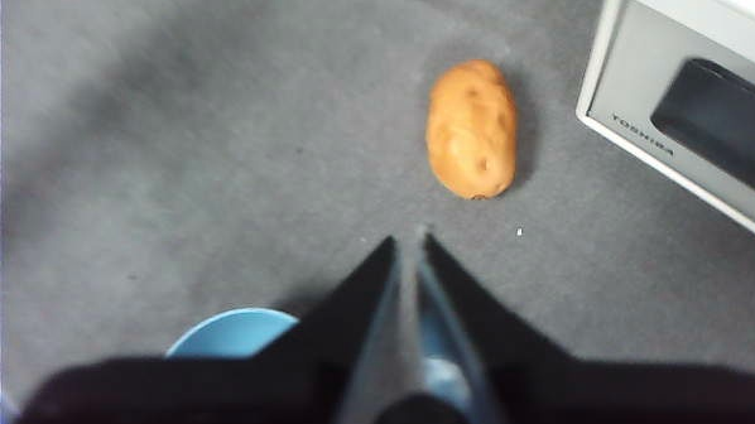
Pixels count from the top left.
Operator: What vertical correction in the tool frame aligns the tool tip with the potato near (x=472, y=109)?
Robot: It's 3.9 cm down.
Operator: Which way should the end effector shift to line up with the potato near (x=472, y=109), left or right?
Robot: Right, that's it.
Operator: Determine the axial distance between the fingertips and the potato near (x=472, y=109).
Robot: Close to 22.3 cm.
